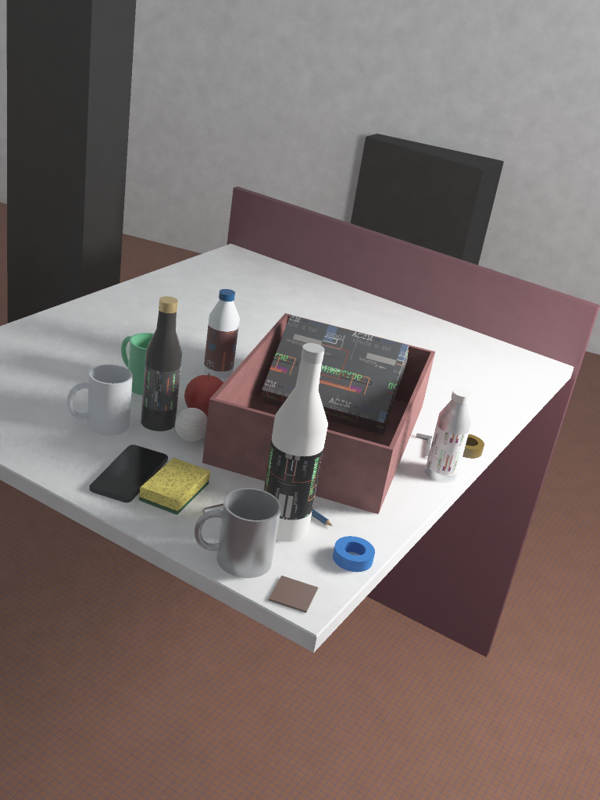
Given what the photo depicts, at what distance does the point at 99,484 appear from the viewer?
1439 millimetres

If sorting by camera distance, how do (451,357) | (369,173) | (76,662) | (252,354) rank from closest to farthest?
(252,354), (451,357), (76,662), (369,173)

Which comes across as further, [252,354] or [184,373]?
[184,373]

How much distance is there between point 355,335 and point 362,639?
3.547 ft

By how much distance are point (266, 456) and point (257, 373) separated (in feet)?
0.836

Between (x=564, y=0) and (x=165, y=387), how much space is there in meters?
3.116

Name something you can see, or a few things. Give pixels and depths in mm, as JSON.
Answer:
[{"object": "tile", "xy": [293, 594], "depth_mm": 1289}, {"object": "bottle", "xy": [222, 337], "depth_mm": 1776}]

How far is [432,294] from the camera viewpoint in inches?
88.11

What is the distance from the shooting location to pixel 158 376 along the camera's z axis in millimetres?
1566

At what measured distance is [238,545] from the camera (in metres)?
1.285

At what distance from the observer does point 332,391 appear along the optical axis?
1.692m

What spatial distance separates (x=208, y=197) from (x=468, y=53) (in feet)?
4.717

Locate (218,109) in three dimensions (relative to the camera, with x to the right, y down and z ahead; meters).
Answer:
(-0.391, -1.392, 4.532)

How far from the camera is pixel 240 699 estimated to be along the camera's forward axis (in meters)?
2.264

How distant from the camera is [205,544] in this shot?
131.3 centimetres

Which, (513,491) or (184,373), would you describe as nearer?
(184,373)

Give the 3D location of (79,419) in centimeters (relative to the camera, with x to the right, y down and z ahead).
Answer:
(-37.6, 3.4, 161.1)

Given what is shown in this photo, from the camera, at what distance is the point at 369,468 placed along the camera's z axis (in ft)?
4.797
